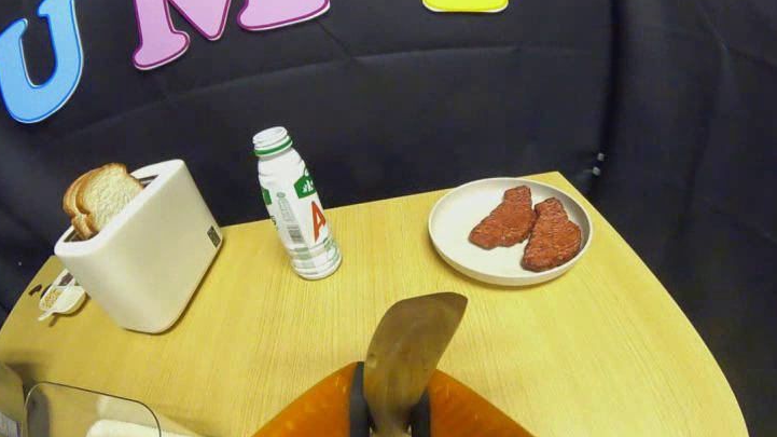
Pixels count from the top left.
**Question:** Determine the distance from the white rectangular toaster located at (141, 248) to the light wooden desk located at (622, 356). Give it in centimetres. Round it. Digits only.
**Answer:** 52

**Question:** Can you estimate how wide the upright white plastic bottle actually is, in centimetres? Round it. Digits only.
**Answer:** 6

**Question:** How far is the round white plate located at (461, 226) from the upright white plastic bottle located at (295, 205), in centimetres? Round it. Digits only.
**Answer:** 21

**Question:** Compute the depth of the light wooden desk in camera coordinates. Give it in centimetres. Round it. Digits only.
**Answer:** 24

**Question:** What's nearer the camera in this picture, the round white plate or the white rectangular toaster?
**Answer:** white rectangular toaster

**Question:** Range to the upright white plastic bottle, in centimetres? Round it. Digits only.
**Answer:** 36

